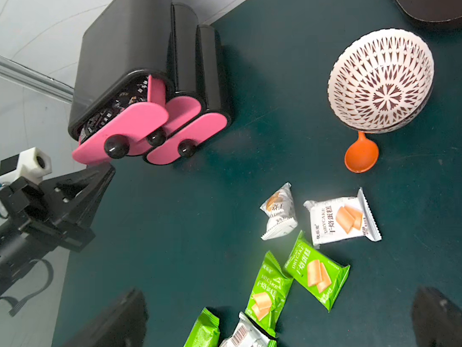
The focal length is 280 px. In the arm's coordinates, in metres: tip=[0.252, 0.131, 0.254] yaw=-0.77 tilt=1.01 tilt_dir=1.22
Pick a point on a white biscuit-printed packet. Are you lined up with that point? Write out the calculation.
White biscuit-printed packet: at (342, 219)
Where the gripper would land if it went straight down: (407, 295)
Gap right in the picture ~ -0.056 m
Gap up in the picture ~ 0.074 m
Picture right, in the arm's axes = (cos(yaw), sin(yaw)) = (cos(-0.77), sin(-0.77)) = (0.718, -0.696)
Picture up, in the arm's axes = (-sin(yaw), cos(yaw)) = (0.696, 0.718)
Move = gap right * picture right + gap up * picture up = -0.056 * (0.718, -0.696) + 0.074 * (0.696, 0.718) = (0.011, 0.092) m
Goal = tip + move = (0.252, 0.131) + (0.011, 0.092) = (0.263, 0.223) m
Length of the move = sqrt(0.011**2 + 0.092**2) = 0.093 m
Lined up (within 0.02 m)? 0.093 >= 0.02, so no
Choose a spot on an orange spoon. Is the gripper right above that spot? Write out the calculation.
Orange spoon: at (361, 155)
Where the gripper would land if it went straight down: (407, 295)
Gap right in the picture ~ -0.025 m
Gap up in the picture ~ 0.144 m
Picture right, in the arm's axes = (cos(yaw), sin(yaw)) = (cos(-0.77), sin(-0.77)) = (0.718, -0.696)
Picture up, in the arm's axes = (-sin(yaw), cos(yaw)) = (0.696, 0.718)
Move = gap right * picture right + gap up * picture up = -0.025 * (0.718, -0.696) + 0.144 * (0.696, 0.718) = (0.082, 0.121) m
Goal = tip + move = (0.252, 0.131) + (0.082, 0.121) = (0.334, 0.252) m
Length of the move = sqrt(0.082**2 + 0.121**2) = 0.146 m
Lined up (within 0.02 m)? 0.146 >= 0.02, so no
